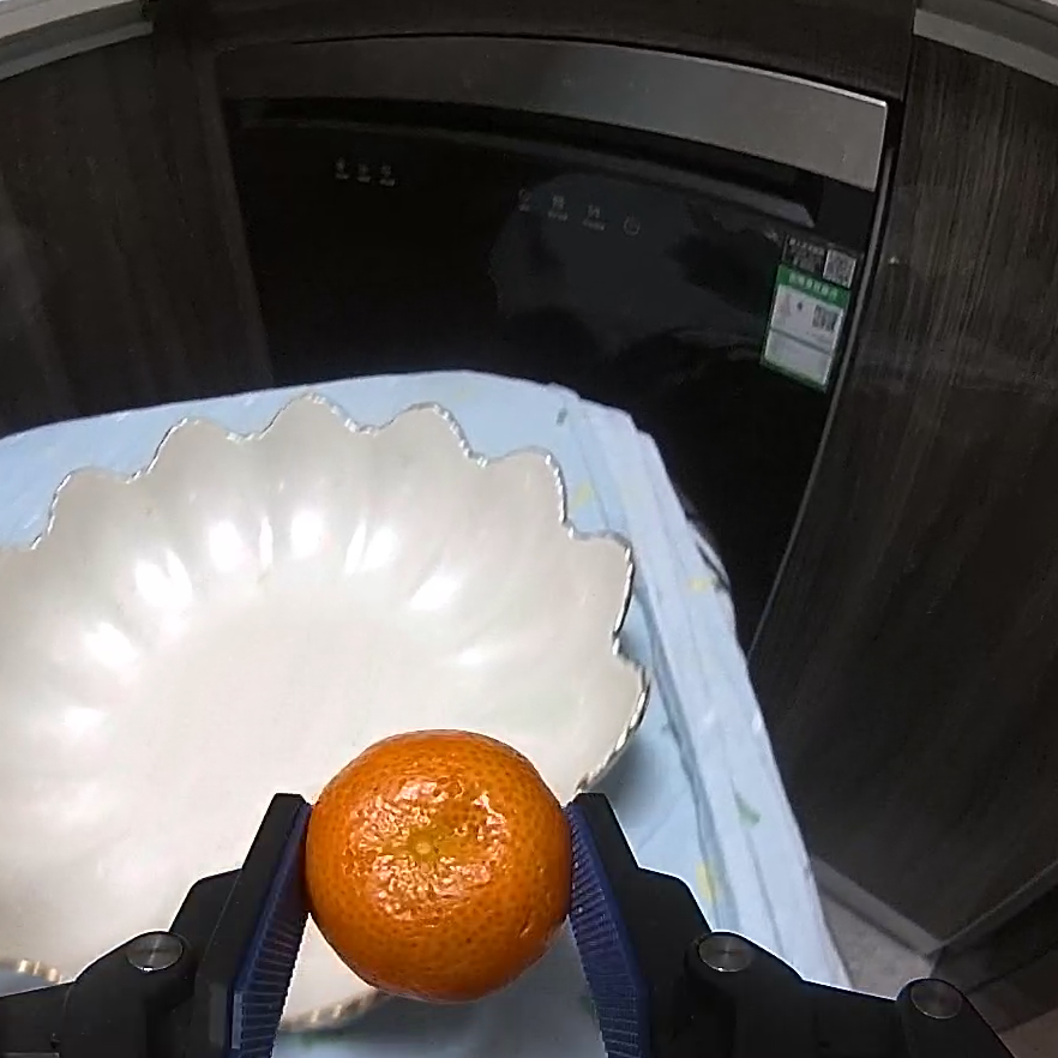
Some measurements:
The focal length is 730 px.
object width the orange (mm) = 38
